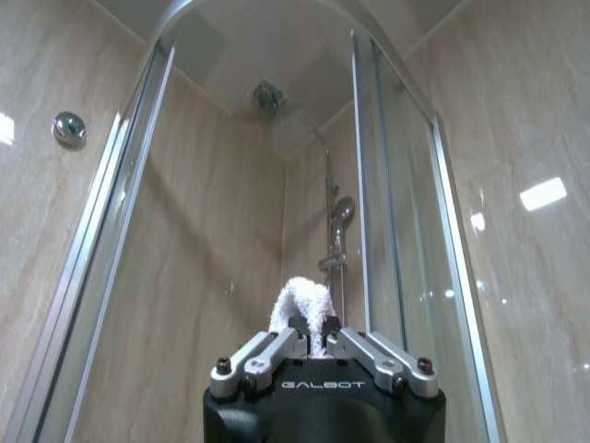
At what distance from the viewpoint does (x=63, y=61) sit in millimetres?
1103

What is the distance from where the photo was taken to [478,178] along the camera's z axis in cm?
96.3

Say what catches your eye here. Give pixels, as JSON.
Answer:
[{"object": "towel", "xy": [303, 305]}]

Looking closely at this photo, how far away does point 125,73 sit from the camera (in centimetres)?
126.1

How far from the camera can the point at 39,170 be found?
97.0cm

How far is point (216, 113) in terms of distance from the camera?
1555 millimetres

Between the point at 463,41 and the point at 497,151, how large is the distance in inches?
16.37

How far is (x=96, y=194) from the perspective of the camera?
1036mm

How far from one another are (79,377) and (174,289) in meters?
0.662

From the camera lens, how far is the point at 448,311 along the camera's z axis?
86.8cm

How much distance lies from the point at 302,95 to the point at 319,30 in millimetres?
281

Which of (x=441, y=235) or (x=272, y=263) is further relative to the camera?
(x=272, y=263)

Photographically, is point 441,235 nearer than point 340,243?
Yes

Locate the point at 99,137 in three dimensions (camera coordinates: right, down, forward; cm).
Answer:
(-74.3, -25.1, 112.3)

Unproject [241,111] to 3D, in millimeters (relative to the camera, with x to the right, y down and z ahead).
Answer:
(-292, -464, 1603)

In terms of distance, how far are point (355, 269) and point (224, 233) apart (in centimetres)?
61.6

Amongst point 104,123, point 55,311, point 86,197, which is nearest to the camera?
point 55,311

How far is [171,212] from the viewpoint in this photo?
1256 millimetres
